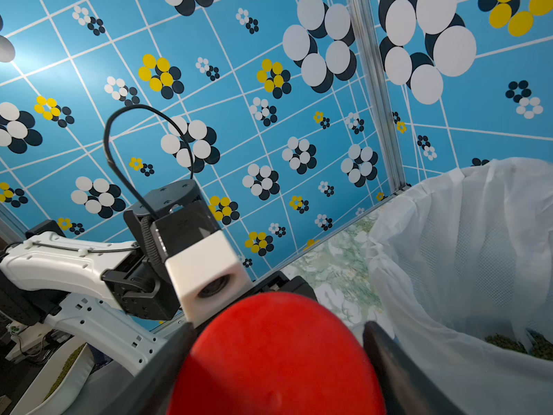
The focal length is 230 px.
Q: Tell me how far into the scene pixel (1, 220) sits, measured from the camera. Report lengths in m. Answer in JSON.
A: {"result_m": 0.525}
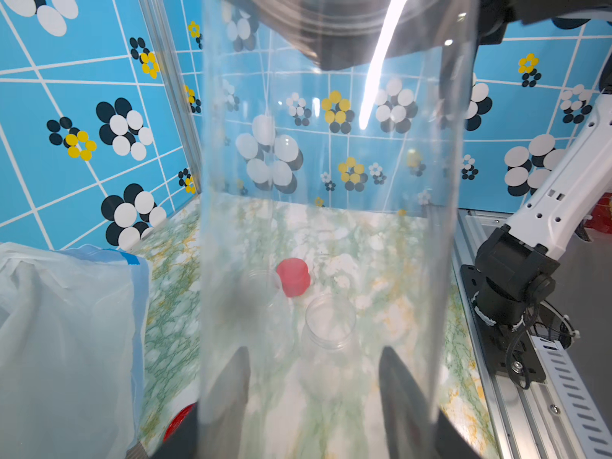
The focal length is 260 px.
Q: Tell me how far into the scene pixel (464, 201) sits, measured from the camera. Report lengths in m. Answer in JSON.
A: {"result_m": 0.676}
